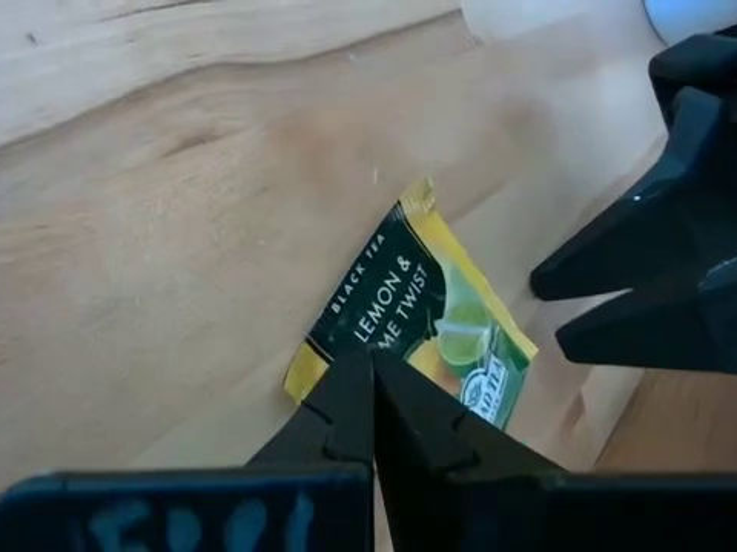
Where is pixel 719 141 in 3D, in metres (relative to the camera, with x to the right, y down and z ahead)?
(0.112, -0.043, 0.167)

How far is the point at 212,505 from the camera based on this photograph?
0.115ft

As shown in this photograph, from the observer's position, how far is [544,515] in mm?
40

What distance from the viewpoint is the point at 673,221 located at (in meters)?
0.172

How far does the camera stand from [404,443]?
0.251 feet

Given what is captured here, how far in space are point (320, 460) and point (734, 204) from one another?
17.1 centimetres

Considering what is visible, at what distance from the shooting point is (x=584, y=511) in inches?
1.50

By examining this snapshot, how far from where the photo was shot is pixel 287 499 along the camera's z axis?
3.6 cm

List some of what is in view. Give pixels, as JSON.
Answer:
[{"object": "yellow sachet", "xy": [426, 313]}]

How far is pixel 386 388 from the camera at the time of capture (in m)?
0.085

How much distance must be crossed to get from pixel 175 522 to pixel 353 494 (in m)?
0.013

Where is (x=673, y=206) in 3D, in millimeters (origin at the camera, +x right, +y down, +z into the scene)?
(100, -23, 170)

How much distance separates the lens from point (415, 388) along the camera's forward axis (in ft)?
0.277
